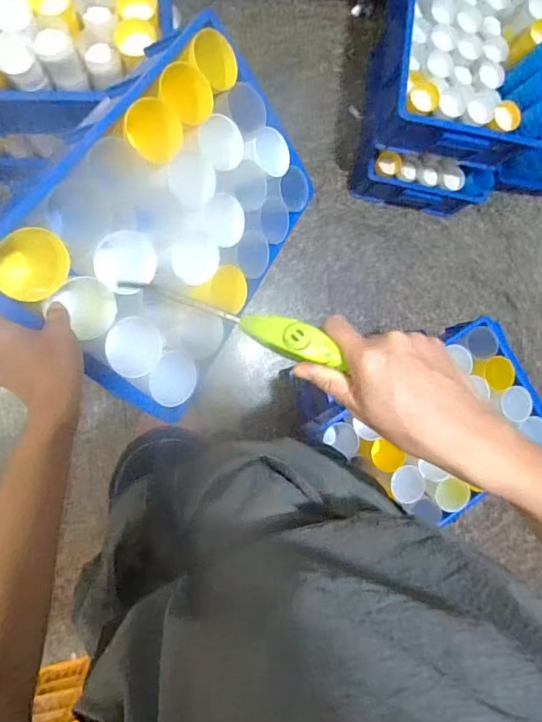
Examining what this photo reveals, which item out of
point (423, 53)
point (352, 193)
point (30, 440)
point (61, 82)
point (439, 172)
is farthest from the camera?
point (352, 193)

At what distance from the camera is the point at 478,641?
24.7cm

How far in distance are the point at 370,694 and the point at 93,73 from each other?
88.9 centimetres

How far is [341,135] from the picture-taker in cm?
129.7

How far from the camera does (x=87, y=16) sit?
0.723m

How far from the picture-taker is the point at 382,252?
1337 mm

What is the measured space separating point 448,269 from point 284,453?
107.5 centimetres

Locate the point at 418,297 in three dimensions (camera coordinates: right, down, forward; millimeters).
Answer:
(434, -193, 1374)

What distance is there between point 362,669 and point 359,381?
15.9 cm

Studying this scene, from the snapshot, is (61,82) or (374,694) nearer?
(374,694)

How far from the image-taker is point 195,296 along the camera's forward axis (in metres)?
0.541

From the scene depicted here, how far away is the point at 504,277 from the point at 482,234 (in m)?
0.147

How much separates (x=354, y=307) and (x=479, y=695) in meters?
1.179

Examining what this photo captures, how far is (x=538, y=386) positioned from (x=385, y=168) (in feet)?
2.622

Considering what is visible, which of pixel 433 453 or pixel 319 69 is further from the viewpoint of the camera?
pixel 319 69

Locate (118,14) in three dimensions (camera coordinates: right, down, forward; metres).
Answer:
(-0.239, -0.547, 0.714)

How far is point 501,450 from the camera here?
12.00 inches

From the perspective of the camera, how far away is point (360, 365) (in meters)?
0.316

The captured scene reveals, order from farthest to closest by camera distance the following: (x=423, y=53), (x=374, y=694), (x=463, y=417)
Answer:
(x=423, y=53) > (x=463, y=417) > (x=374, y=694)

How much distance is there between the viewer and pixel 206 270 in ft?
1.793

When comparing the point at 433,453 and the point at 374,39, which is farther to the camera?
the point at 374,39

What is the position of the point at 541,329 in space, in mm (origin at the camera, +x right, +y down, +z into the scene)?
(822, -102, 1423)

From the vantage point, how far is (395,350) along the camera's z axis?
12.33 inches
